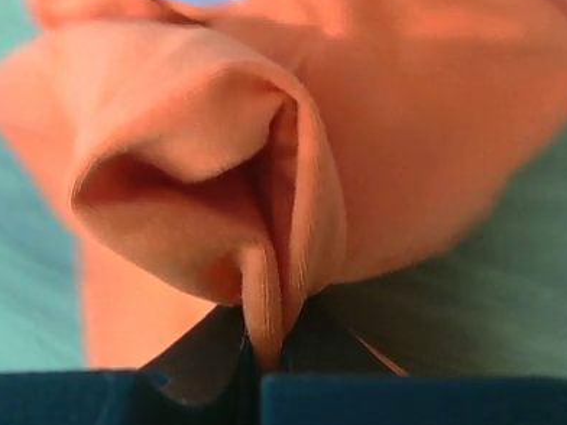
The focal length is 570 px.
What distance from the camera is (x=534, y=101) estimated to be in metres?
0.15

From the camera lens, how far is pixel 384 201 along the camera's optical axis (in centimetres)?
15.6

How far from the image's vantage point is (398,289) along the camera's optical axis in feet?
0.67

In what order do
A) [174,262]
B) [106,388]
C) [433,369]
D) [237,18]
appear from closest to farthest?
[106,388], [174,262], [237,18], [433,369]

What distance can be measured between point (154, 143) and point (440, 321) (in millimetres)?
128

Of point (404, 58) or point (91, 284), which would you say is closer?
point (404, 58)

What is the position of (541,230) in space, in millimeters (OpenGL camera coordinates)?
(78, -5, -169)

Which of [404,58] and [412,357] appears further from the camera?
[412,357]

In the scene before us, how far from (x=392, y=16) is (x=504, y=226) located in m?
0.07

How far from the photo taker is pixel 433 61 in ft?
0.50

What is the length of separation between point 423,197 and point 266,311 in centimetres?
7.2

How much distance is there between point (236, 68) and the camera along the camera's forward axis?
4.29 inches

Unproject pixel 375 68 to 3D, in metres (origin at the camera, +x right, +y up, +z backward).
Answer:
(0.025, 0.040, -0.155)

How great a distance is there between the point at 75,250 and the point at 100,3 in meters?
0.14

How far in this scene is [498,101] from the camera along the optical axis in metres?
0.15

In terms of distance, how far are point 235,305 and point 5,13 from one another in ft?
0.83

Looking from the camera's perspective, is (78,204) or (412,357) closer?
(78,204)

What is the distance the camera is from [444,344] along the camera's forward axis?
0.20 metres

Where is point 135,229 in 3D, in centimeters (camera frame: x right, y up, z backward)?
(-3.0, -0.3, -11.5)

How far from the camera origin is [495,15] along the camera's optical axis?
143mm

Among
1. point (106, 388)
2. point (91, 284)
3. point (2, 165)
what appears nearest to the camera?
point (106, 388)

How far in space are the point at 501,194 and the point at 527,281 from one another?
2.9cm

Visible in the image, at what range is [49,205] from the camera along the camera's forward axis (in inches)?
12.34
